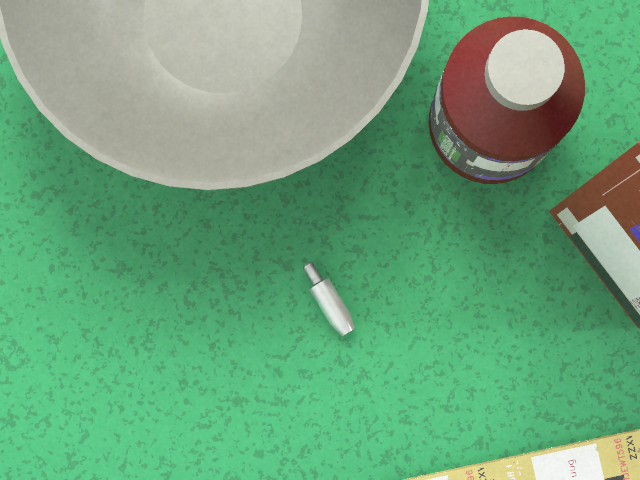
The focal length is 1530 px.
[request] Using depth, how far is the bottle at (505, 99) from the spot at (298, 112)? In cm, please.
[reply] about 13.7 centimetres
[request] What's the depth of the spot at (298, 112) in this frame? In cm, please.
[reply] about 71.2 centimetres
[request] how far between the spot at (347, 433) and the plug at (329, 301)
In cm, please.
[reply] about 6.2 centimetres
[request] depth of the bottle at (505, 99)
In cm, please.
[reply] about 60.2 centimetres
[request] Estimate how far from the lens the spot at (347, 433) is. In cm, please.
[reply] about 71.4 centimetres
